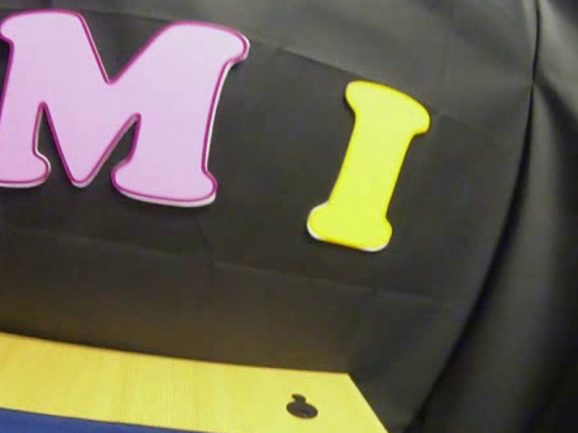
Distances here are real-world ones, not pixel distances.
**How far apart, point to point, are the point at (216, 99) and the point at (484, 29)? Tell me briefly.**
Approximately 626 millimetres.

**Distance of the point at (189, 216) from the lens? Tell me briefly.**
The depth is 606 millimetres.

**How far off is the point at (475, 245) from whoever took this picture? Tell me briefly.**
816 millimetres from the camera.

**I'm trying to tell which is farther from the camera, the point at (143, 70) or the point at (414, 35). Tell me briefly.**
The point at (414, 35), it's more distant.

